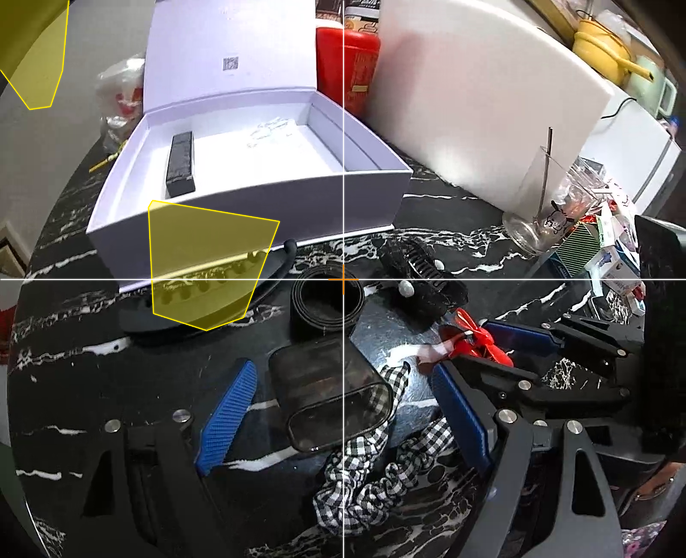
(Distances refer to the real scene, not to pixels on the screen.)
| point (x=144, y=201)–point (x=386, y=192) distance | 21.5 cm. |
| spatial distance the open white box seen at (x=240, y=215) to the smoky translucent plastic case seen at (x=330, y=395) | 11.2 cm. |
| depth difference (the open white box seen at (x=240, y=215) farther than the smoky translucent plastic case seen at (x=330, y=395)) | 4.7 cm. |
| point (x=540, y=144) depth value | 19.9 cm. |
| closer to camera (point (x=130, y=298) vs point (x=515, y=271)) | Point (x=130, y=298). |
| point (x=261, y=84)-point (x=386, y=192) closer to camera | Point (x=386, y=192). |
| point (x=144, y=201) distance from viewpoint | 18.4 cm. |
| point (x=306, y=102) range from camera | 28.0 cm. |
